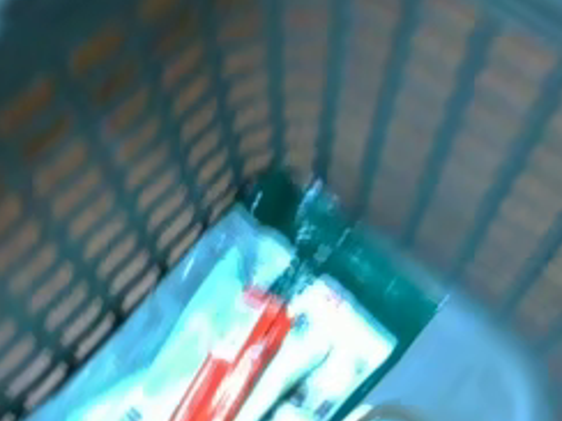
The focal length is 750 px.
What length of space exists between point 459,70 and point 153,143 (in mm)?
149

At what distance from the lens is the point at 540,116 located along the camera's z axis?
0.302m

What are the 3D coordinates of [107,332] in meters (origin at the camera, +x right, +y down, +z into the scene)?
(-0.097, 0.068, 0.434)

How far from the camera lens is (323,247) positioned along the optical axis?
0.457 m

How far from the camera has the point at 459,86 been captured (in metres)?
0.325

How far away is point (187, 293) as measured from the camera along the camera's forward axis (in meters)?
0.436

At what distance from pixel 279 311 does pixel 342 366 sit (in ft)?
0.159

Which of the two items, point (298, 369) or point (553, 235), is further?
point (298, 369)

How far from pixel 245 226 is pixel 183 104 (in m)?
0.114

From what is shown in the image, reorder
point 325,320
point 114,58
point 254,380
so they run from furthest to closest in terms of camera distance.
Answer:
point 325,320
point 254,380
point 114,58

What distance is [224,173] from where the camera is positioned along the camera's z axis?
1.431 ft

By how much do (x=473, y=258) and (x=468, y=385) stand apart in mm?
78

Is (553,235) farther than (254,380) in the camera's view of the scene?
No

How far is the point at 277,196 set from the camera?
0.461 meters

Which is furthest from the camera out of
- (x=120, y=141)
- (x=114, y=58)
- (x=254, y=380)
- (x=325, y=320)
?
(x=325, y=320)

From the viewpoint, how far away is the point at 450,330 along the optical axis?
0.447 m

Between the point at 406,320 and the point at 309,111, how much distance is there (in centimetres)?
13.9

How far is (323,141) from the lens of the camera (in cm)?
42.8

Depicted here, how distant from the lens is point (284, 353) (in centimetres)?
41.8

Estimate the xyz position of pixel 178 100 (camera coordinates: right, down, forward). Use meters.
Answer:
(-0.048, -0.053, 0.358)

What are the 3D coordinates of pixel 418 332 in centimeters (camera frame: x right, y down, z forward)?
(8.2, 7.2, 44.6)

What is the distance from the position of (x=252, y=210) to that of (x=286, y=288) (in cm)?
5.3

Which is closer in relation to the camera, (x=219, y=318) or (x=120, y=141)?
(x=120, y=141)
